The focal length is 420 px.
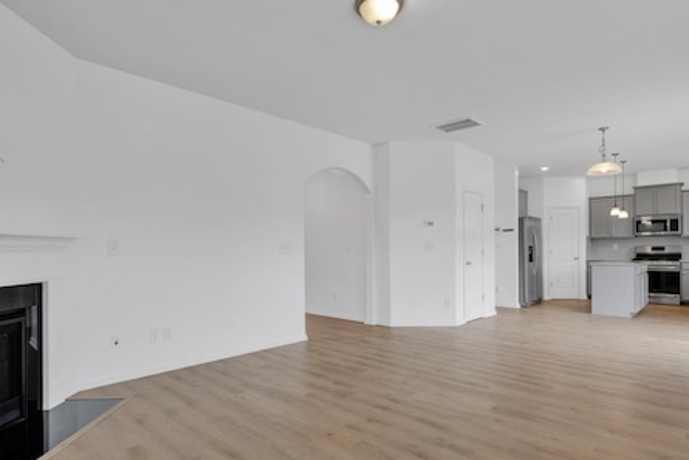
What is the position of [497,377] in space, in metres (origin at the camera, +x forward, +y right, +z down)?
(3.85, 1.43, 1.38)

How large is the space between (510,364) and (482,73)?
9.53 feet

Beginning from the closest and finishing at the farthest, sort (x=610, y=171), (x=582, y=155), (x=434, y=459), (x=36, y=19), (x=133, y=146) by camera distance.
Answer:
1. (x=434, y=459)
2. (x=36, y=19)
3. (x=133, y=146)
4. (x=610, y=171)
5. (x=582, y=155)

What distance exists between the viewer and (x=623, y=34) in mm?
3288

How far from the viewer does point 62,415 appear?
297 cm

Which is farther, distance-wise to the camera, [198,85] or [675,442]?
[198,85]

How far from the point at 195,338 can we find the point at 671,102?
19.3 ft

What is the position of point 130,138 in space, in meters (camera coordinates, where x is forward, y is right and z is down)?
(3.91, -2.00, -0.85)

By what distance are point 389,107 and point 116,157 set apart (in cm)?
292

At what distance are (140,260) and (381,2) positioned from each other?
3044 mm

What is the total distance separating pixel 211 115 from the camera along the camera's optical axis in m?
4.50

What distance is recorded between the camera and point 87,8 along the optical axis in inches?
114

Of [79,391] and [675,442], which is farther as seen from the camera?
[79,391]

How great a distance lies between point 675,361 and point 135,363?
5.46 m

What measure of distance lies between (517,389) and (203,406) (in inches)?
102

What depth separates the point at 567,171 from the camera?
29.9 ft

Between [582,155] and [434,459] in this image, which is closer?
[434,459]

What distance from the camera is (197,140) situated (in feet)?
14.4

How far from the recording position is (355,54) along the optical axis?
11.7 feet

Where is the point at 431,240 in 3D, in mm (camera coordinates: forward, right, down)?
(6451, 1338, 180)

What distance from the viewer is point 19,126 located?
3006mm

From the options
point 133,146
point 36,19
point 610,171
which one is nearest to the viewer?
point 36,19

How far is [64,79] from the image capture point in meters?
3.43
